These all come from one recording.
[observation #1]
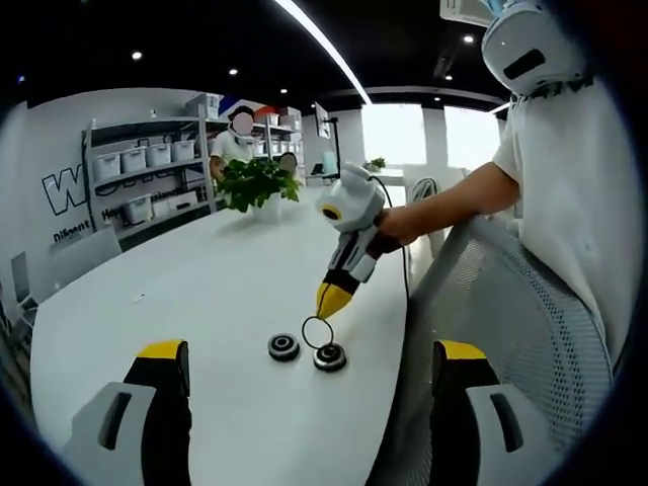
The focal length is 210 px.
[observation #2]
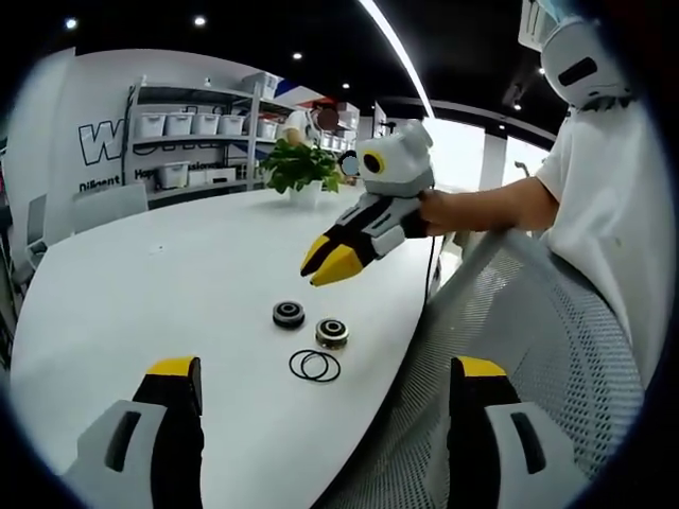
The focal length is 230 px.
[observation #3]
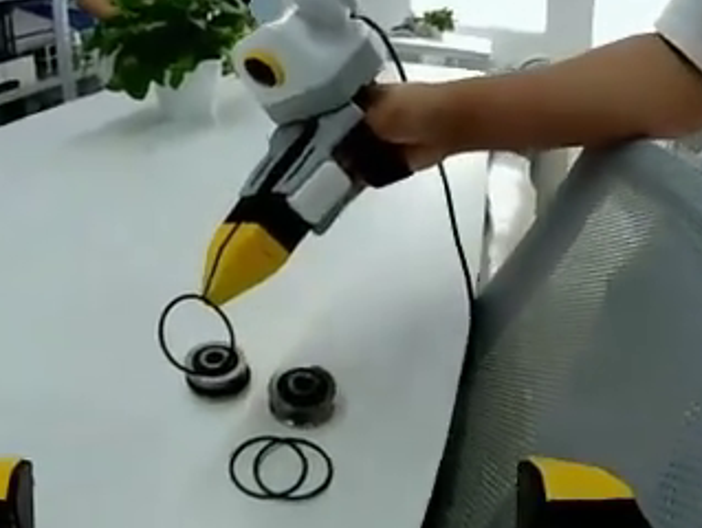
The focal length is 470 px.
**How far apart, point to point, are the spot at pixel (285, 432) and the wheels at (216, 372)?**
0.06 meters

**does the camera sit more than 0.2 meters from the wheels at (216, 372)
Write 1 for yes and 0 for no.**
1

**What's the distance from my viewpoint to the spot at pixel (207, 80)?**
0.87 meters

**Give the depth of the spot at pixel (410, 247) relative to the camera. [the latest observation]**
0.48 meters

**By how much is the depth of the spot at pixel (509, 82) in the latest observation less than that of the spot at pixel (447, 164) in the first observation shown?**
4.43 meters

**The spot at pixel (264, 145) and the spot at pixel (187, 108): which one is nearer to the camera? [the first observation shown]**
The spot at pixel (187, 108)

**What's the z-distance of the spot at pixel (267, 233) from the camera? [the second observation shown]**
0.61 meters

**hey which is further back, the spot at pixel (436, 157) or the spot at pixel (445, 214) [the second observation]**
The spot at pixel (436, 157)

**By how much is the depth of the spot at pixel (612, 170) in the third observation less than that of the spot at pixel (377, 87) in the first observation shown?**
3.55 meters

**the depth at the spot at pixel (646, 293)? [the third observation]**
0.23 meters

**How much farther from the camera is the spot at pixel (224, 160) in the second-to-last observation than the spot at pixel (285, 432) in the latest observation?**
2.28 meters

